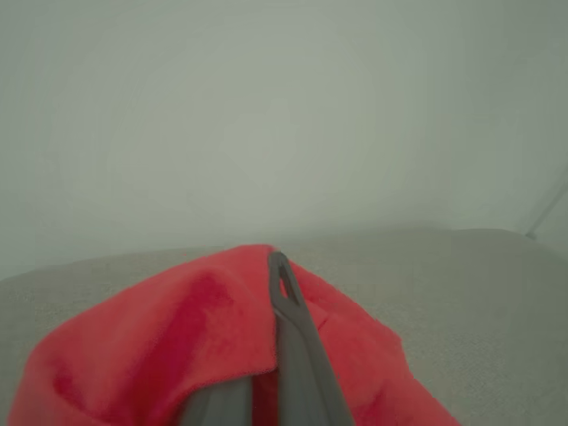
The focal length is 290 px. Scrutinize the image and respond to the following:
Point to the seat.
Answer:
(504,283)

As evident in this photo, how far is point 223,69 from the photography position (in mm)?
328

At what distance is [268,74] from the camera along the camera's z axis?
1.141 ft

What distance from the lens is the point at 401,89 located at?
0.434 metres

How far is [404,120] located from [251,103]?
0.803 ft

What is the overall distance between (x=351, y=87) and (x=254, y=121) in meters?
0.142

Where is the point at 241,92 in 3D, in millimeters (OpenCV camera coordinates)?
(-51, -142, 348)

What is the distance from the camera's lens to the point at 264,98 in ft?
1.189

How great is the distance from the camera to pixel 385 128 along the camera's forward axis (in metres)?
0.466

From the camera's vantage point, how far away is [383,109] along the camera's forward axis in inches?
17.45

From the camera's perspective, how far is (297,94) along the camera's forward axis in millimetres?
380

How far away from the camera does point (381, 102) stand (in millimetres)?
436

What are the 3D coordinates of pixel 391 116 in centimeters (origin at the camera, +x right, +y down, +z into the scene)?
(15.8, -14.3, 45.4)
